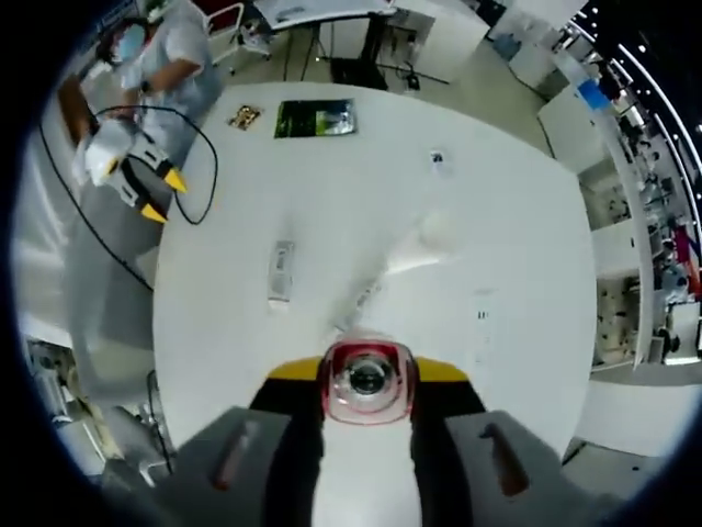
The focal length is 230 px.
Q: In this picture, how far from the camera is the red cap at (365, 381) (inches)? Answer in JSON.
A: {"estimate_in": 3.6}
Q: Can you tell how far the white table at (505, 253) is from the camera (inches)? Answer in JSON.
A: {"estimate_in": 16.1}
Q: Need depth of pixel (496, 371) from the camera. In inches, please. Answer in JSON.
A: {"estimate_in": 14.2}
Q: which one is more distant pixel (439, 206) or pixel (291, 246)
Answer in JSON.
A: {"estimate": "pixel (439, 206)"}
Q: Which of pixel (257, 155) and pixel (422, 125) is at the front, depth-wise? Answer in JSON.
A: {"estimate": "pixel (257, 155)"}
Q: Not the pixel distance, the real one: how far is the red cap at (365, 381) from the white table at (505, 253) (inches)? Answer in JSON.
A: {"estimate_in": 16.9}
